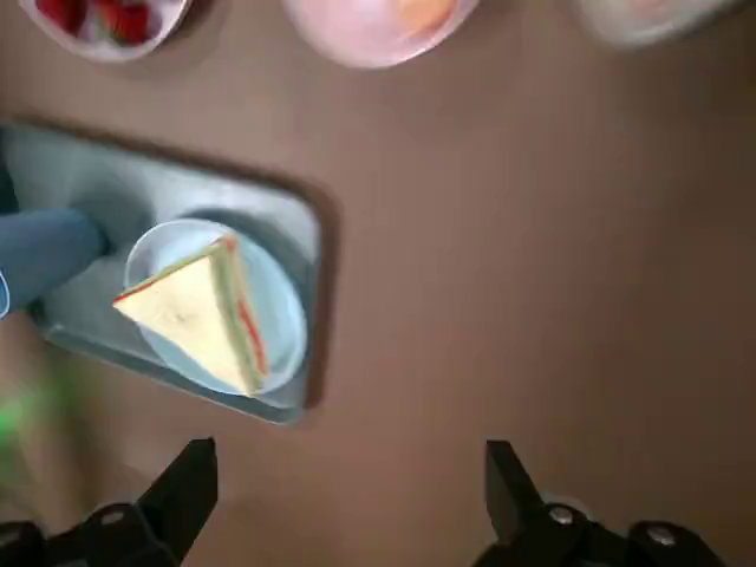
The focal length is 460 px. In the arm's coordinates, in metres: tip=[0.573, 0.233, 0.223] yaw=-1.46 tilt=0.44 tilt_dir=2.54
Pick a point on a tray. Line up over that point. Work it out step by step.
Tray: at (132, 191)
Spot straight below the gripper: (455, 237)
Gap right in the picture ≈ -0.287 m
Gap up in the picture ≈ 0.019 m
Picture right, in the arm's axes = (cos(yaw), sin(yaw)) = (cos(-1.46), sin(-1.46)) = (0.111, -0.994)
Picture up, in the arm's axes = (-sin(yaw), cos(yaw)) = (0.994, 0.111)
Move = gap right * picture right + gap up * picture up = -0.287 * (0.111, -0.994) + 0.019 * (0.994, 0.111) = (-0.013, 0.287) m
New position = tip + move = (0.573, 0.233) + (-0.013, 0.287) = (0.560, 0.520) m
Distance to move = sqrt((-0.013)^2 + 0.287^2) = 0.287 m
Already lined up (within 0.02 m)? 0.287 >= 0.02, so no
